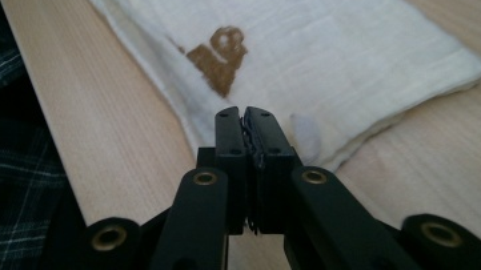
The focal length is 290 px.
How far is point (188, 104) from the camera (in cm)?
14.8
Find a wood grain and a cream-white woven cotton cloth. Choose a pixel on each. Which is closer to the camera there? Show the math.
Wood grain: pixel (425, 168), depth ~ 11.8 cm
Cream-white woven cotton cloth: pixel (276, 31), depth ~ 16.1 cm
Comparison: 11.8 < 16.1
Closer: wood grain
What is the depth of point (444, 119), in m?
0.126
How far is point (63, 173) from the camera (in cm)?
23.5
